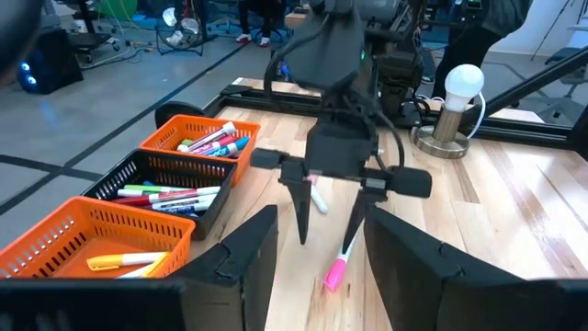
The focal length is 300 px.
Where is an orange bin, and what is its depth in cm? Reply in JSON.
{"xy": [93, 228], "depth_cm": 34.4}
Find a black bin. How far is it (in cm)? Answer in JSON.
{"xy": [168, 169], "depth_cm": 42.6}
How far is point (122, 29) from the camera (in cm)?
412.6
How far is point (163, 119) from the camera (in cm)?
57.7
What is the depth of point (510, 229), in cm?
39.5
